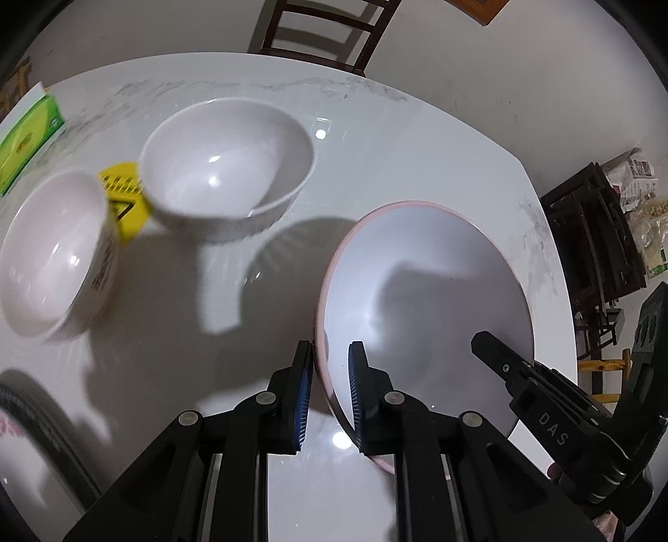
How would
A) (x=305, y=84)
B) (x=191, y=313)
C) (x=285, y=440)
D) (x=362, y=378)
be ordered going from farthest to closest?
(x=305, y=84) → (x=191, y=313) → (x=362, y=378) → (x=285, y=440)

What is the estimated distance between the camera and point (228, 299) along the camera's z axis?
164 mm

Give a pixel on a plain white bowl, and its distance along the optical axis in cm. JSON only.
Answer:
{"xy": [226, 167], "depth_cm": 19.1}

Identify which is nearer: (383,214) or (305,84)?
(383,214)

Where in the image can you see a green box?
(25, 138)

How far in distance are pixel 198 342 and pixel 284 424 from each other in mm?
108

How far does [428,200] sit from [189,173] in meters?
0.241

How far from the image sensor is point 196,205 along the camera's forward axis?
17.5 centimetres

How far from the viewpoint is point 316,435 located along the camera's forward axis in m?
0.153

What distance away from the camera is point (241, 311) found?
16.4 cm

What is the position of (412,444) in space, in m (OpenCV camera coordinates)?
(0.021, 0.042, 0.055)

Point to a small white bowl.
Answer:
(50,259)

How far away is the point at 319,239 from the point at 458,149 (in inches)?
12.25

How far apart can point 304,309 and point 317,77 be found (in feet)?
1.108

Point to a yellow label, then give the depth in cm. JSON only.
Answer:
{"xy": [123, 196], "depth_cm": 15.5}

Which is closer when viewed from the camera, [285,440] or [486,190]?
[285,440]

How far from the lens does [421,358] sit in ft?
0.604

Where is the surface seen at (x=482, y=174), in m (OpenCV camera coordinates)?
(0.242, -0.177, 0.338)

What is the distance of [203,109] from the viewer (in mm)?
137

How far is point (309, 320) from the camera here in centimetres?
17.7

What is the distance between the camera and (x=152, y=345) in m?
0.136
